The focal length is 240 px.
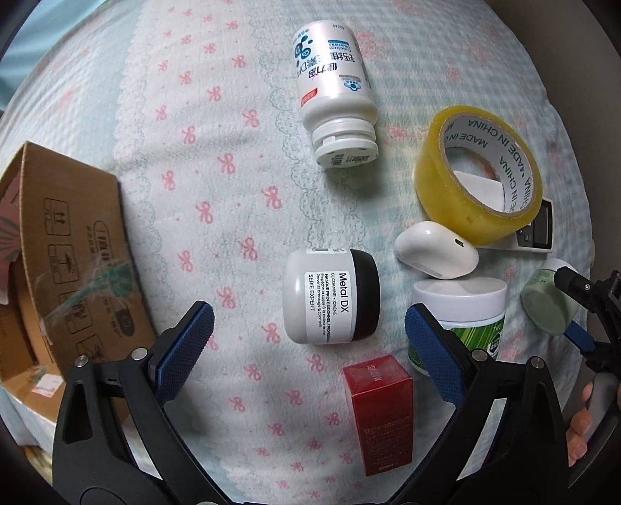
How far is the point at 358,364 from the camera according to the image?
0.158 m

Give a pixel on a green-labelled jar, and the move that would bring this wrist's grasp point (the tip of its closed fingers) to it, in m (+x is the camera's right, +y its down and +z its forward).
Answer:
(462, 311), offset (0.083, 0.005, -0.023)

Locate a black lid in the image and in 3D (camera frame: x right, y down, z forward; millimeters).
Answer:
(366, 296), at (27, 28, 111)

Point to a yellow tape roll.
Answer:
(477, 175)

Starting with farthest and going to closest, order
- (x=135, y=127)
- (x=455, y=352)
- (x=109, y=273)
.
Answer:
(x=135, y=127) → (x=109, y=273) → (x=455, y=352)

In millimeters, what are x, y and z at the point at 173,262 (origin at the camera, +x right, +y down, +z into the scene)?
(-99, 18, 153)

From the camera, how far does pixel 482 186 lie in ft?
0.488

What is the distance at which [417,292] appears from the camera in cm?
13.8

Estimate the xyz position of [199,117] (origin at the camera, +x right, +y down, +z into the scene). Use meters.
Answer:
(-0.085, -0.092, 0.151)

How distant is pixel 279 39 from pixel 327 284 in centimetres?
20.3

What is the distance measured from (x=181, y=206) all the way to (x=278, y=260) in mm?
80

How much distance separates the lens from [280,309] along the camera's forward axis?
0.157m

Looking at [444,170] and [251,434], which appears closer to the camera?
[444,170]

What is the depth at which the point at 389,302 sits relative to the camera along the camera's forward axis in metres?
0.160

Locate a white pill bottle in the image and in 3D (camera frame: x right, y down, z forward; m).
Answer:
(334, 89), at (0.013, -0.083, 0.116)

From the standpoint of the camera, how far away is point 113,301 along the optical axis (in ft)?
0.367

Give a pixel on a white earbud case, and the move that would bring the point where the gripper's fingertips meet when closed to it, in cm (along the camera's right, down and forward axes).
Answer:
[435, 255], offset (7.7, -2.4, 0.2)

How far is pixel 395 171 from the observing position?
161 mm

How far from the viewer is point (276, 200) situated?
0.156 meters

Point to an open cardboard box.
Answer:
(78, 253)

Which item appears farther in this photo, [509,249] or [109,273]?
[509,249]

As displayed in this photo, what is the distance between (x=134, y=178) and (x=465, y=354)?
232 millimetres

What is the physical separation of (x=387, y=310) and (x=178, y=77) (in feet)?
0.844
